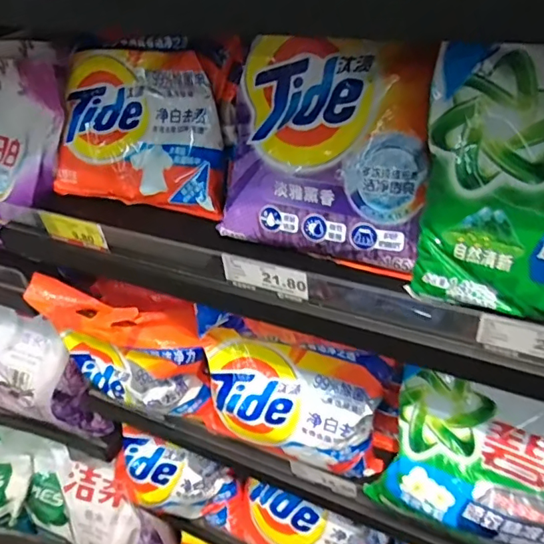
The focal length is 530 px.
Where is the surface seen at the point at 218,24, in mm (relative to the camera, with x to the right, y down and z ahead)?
(-59, -275, 586)

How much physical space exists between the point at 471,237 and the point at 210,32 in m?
0.371

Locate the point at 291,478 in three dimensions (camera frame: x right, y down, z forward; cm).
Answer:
(2.7, 28.0, 71.8)

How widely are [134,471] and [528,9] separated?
0.890 meters

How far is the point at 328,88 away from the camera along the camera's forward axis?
488 millimetres

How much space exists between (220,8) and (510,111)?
33.8cm

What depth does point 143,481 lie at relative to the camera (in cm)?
93.4

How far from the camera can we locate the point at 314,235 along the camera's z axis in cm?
52.7

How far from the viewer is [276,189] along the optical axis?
53.5 centimetres

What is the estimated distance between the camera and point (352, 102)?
0.480 metres

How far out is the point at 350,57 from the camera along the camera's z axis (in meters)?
0.473

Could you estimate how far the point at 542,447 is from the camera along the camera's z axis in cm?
51.8

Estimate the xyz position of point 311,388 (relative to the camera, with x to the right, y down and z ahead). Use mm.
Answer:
(48, 143, 648)

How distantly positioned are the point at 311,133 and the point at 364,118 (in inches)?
2.12

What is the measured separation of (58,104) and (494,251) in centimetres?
54.7

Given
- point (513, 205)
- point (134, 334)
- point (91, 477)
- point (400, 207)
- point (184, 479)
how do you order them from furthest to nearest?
1. point (91, 477)
2. point (184, 479)
3. point (134, 334)
4. point (400, 207)
5. point (513, 205)

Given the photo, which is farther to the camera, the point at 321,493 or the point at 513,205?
the point at 321,493

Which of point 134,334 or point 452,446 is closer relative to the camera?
point 452,446

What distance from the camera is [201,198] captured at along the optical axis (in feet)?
2.078

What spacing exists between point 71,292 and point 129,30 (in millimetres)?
337

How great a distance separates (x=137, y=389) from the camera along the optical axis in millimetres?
711

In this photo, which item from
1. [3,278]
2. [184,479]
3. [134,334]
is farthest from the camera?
[184,479]

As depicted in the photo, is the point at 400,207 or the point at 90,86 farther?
the point at 90,86
